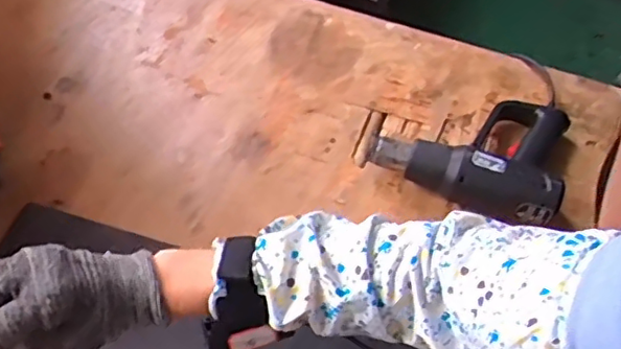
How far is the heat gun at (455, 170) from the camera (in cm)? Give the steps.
Edges: (365, 159), (565, 186)
True size ≈ 25.5 cm
Apparent size = √((565 − 365)² + (186 − 159)²) = 202 px
Focal length ≈ 640 px
Distance from the camera = focal length × true size ÷ apparent size = 640 × 25.5 ÷ 202 = 80.8 cm
